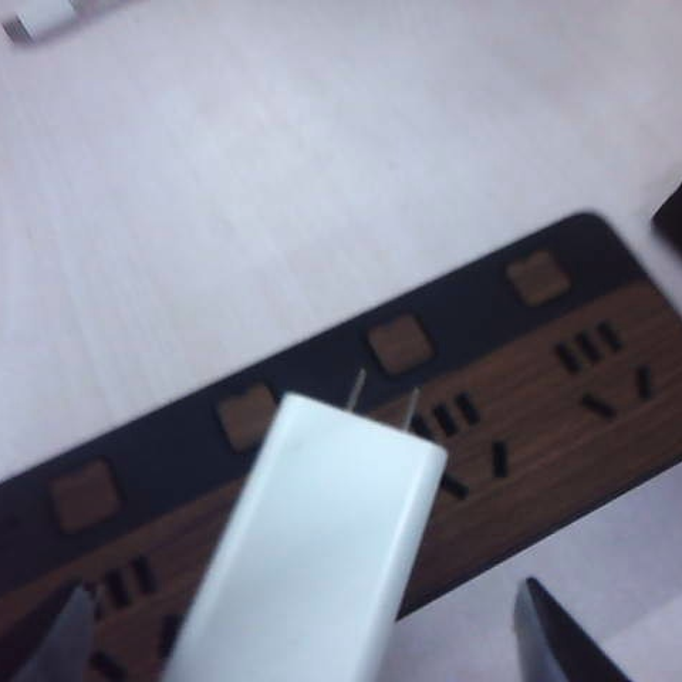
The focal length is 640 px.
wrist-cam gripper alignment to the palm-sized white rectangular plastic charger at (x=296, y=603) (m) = left 0.002, down 0.007
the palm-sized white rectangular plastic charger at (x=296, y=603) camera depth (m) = 0.102
